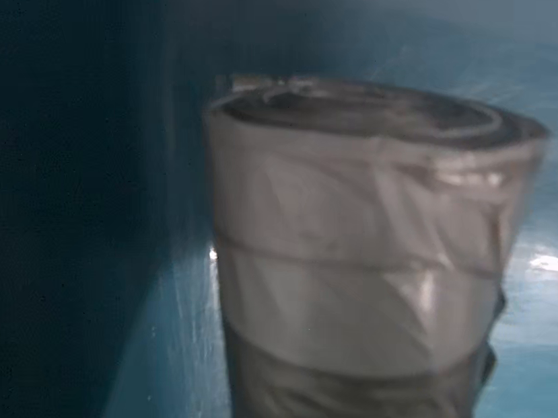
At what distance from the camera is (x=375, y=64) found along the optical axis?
0.381 ft

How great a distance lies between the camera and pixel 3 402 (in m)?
0.08

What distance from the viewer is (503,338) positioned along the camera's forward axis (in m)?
0.14

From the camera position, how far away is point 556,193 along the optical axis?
12.5 cm

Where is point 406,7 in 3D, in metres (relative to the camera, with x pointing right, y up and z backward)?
(0.033, 0.049, -0.111)

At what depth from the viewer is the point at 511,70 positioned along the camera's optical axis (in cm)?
11.4

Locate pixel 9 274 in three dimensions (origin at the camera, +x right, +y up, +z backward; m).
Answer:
(-0.042, -0.009, -0.079)

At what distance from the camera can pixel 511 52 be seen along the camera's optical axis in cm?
11.2

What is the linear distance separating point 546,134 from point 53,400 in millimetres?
130

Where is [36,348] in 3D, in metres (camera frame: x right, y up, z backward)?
(-0.041, -0.022, -0.088)

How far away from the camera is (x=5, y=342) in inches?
3.17

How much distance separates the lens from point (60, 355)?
0.10m

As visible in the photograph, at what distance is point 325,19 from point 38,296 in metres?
0.09

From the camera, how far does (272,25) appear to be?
11.5 cm
